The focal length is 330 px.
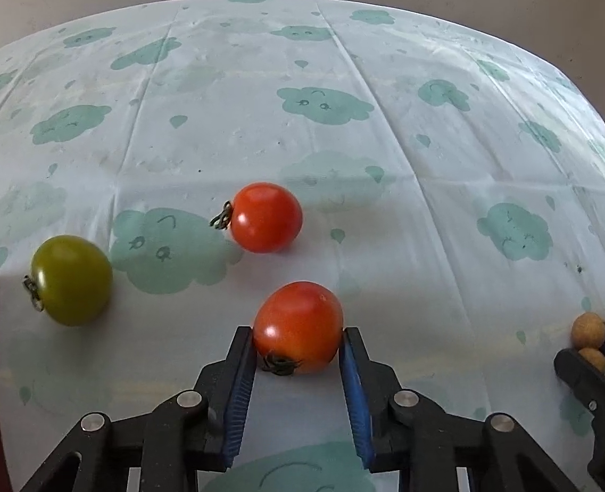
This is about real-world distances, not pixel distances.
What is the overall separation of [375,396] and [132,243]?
0.12m

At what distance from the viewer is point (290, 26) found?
11.18 inches

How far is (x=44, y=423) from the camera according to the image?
0.09 m

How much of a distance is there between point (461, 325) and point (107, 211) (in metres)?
0.19

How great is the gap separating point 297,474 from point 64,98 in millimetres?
299

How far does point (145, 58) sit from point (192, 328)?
0.794 ft

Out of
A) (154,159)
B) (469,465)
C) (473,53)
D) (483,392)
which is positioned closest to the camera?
(469,465)

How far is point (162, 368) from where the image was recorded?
116 mm

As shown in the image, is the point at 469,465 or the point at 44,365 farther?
the point at 44,365

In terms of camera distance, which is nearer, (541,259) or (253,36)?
(541,259)

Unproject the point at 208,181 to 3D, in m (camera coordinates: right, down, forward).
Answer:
(-0.049, -0.034, 0.165)

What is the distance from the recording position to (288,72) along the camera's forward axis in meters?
0.23

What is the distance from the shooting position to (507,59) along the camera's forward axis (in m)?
0.36

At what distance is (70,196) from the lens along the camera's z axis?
15.0 cm

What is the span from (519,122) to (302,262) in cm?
27.3

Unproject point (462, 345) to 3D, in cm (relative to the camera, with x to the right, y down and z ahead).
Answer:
(7.5, 4.6, 13.7)

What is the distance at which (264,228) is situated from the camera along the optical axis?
13.1 cm

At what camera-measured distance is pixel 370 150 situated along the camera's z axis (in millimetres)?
193

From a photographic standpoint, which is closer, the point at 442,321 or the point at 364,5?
the point at 442,321

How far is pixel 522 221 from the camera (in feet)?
0.60

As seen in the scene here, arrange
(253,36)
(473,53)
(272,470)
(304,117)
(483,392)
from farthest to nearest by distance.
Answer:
(473,53), (253,36), (304,117), (483,392), (272,470)

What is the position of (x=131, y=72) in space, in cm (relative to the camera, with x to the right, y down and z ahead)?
(-14.0, -14.4, 21.7)

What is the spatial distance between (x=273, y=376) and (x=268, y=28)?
0.31 m
